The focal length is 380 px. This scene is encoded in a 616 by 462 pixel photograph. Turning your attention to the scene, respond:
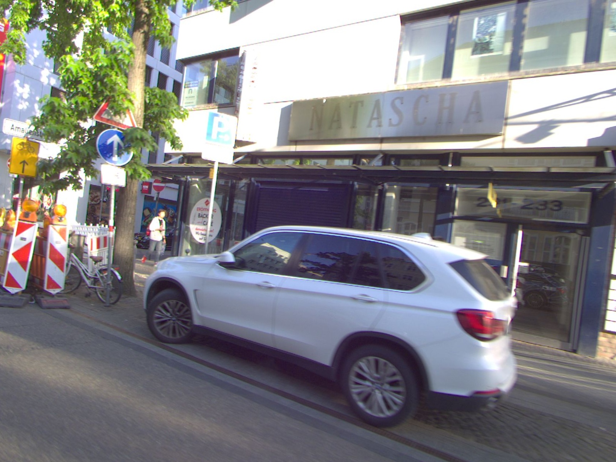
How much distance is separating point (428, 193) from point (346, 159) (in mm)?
4075

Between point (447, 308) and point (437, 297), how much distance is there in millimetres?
126

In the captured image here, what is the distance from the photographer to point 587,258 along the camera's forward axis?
7.14 meters

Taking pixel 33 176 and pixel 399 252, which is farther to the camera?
pixel 33 176

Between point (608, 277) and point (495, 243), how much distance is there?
1.92m

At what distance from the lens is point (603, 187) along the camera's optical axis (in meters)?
6.62

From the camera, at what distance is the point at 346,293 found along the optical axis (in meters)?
3.71

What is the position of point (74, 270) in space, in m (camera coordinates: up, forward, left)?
(-0.71, 6.87, 4.33)

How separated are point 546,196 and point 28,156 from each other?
422 inches

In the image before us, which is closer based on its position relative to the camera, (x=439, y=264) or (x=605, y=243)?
(x=439, y=264)

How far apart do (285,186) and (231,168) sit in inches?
66.6

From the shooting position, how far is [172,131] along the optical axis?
8751 millimetres

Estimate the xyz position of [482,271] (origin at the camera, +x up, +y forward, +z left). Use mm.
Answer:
(-359, 3520, -1588)

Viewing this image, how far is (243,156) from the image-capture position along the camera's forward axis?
11.3 meters

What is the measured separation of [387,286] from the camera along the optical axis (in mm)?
3602

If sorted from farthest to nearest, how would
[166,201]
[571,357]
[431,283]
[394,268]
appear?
[166,201] → [571,357] → [394,268] → [431,283]

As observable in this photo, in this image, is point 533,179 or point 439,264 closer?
point 439,264

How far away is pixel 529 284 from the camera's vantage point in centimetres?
1684

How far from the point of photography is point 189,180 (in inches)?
494

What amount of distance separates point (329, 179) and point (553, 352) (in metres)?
5.64

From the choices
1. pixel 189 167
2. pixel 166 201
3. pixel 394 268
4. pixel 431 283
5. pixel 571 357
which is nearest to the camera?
pixel 431 283

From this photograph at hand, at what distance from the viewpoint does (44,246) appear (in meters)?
6.33

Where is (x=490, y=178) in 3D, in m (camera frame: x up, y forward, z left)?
(0.88, 6.77, -3.17)
